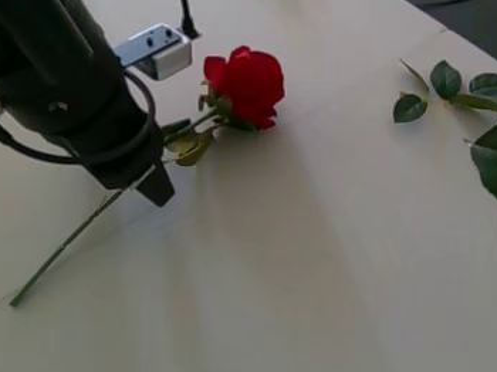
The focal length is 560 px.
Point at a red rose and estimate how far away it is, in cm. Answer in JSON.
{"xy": [253, 88], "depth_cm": 50.4}
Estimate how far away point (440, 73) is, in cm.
58.3
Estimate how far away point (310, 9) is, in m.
0.665
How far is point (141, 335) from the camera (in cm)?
42.8
